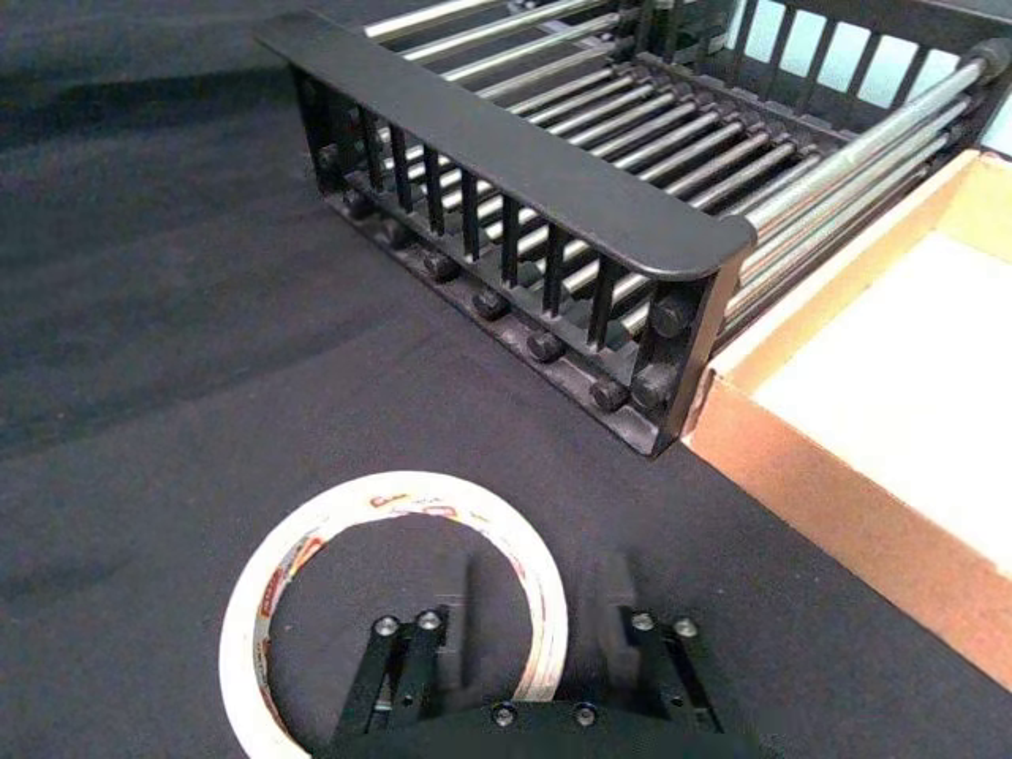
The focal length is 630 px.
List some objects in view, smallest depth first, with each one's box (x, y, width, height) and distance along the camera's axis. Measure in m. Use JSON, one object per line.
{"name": "black metal dish rack", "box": [258, 0, 754, 455], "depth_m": 0.151}
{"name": "white tape roll", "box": [220, 471, 348, 288], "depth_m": 0.153}
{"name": "cardboard box", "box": [685, 152, 327, 537], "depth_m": 0.227}

